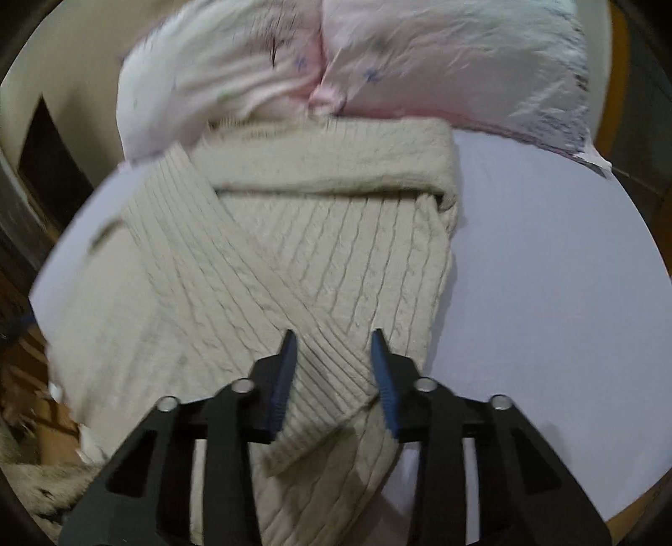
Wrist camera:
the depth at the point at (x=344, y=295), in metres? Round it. 0.13
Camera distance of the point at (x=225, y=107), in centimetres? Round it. 32
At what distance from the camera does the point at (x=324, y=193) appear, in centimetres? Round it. 20
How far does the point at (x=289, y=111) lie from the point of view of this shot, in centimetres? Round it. 32
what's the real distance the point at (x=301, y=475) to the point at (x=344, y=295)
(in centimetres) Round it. 9
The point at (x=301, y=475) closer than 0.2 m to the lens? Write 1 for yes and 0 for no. 1
